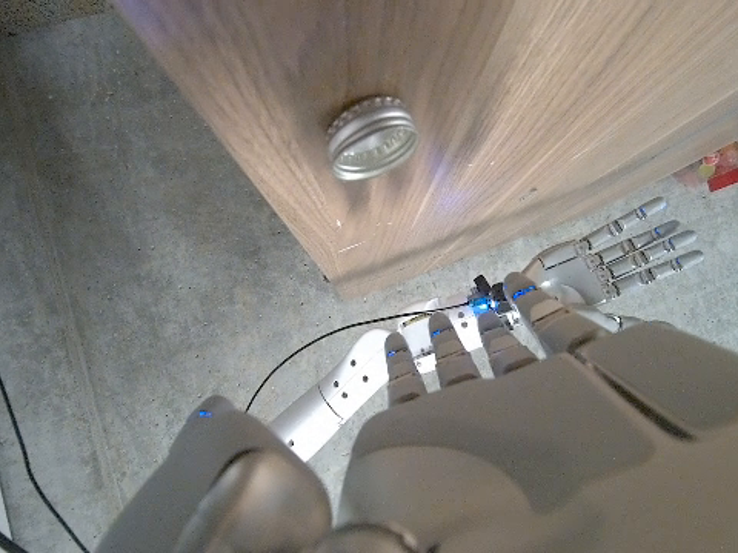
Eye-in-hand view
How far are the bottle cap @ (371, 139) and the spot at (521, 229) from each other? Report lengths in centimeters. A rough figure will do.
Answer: 68 cm
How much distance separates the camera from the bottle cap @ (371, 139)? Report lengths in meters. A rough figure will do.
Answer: 0.13 m
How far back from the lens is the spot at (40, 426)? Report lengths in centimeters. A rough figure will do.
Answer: 84 cm
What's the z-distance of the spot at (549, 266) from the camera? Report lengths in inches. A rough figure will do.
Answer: 17 in
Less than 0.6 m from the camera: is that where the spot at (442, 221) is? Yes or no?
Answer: Yes
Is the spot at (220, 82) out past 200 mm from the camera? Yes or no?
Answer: No
